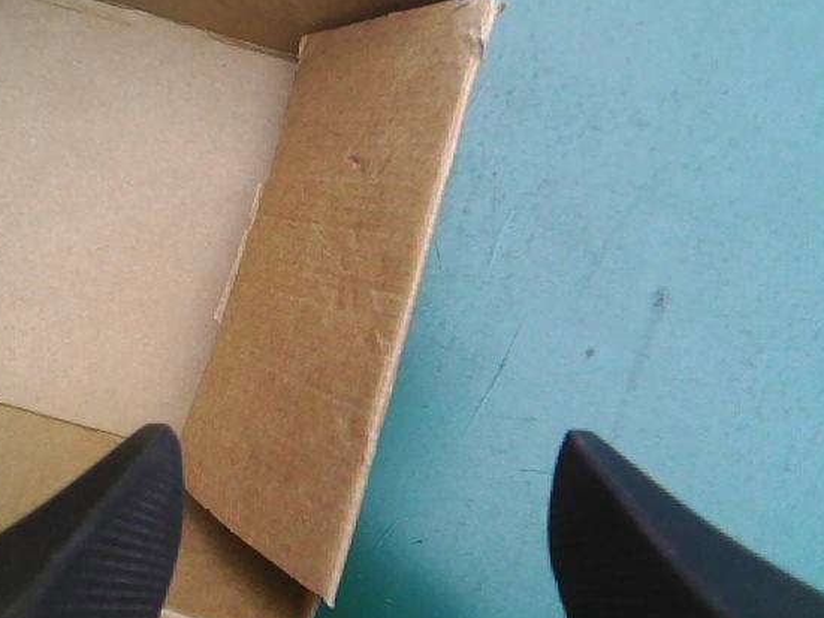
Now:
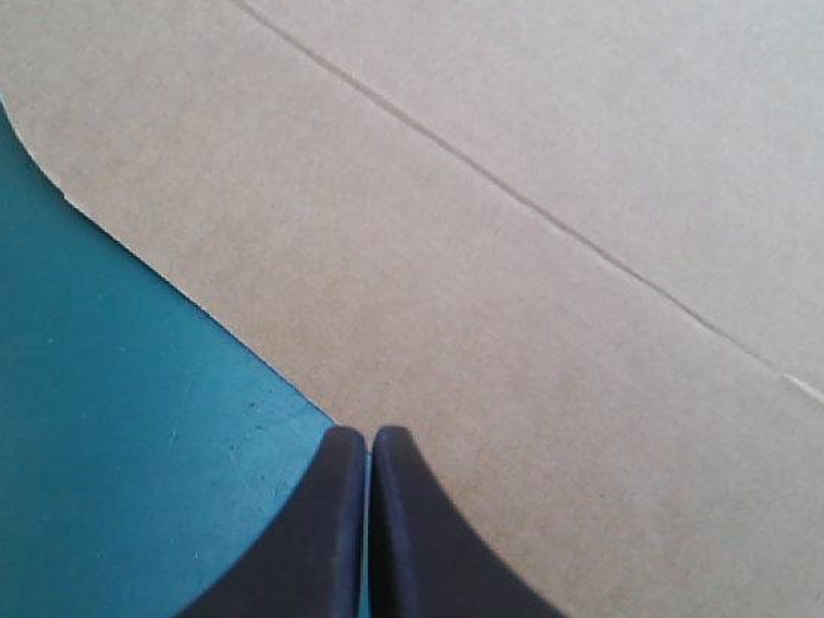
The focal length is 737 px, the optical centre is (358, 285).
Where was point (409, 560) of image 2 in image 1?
on the gripper
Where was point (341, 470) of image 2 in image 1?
on the gripper
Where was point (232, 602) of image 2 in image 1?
on the gripper
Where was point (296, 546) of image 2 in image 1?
on the gripper
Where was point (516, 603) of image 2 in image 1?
on the gripper
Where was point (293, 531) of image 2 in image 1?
on the gripper
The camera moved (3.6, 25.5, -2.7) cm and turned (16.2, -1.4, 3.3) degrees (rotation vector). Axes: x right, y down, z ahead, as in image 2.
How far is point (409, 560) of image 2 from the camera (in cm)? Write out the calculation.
Match in image 1: it moves with the camera, so can't triangulate
Depth ≈ 8.1 cm
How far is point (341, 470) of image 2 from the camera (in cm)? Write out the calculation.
Match in image 1: it moves with the camera, so can't triangulate
Depth ≈ 10.1 cm
